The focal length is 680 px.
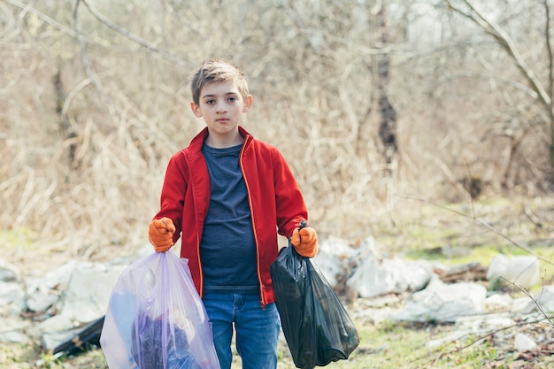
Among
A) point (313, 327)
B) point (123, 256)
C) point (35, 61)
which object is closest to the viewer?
point (313, 327)

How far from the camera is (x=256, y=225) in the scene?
2629 millimetres

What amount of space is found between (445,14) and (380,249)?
3.19 meters

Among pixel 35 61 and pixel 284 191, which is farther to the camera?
pixel 35 61

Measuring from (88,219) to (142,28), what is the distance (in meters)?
3.27

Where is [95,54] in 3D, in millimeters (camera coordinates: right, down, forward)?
(-2748, -1966, 10227)

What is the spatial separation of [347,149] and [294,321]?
22.4 feet

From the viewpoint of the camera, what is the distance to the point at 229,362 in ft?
8.95

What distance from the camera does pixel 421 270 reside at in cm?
573

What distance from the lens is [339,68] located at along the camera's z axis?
966 centimetres

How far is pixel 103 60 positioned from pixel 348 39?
363 centimetres

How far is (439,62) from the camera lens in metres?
10.1

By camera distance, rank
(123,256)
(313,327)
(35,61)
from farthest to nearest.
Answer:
(35,61) > (123,256) > (313,327)

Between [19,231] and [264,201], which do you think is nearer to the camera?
[264,201]

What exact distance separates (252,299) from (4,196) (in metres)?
6.82

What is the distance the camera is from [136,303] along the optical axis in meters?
2.61

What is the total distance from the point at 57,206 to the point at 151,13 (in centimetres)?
305

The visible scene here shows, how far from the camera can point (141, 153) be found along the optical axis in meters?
8.69

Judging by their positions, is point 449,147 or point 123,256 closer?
point 123,256

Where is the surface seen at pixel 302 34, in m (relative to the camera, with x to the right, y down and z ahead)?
(0.35, -2.06, 9.29)

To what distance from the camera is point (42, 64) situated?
9.71m

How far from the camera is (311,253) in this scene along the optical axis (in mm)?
2600

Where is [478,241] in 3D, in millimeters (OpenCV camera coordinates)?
(2188, 615, 7355)
